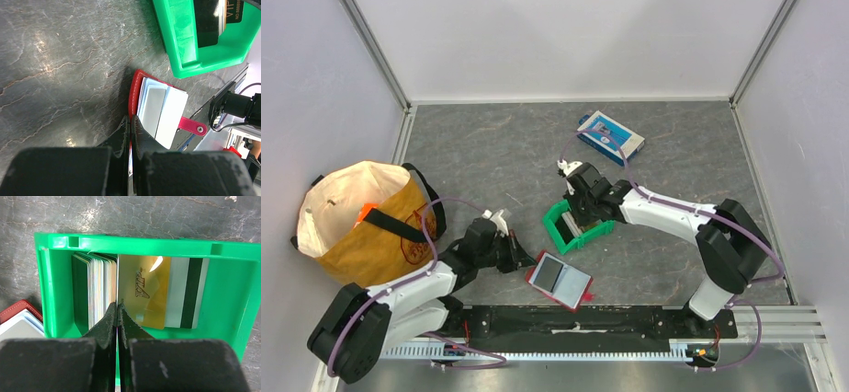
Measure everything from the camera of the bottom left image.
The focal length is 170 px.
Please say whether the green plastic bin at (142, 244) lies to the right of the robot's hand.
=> yes
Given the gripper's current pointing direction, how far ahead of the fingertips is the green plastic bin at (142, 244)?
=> roughly 0.4 inches
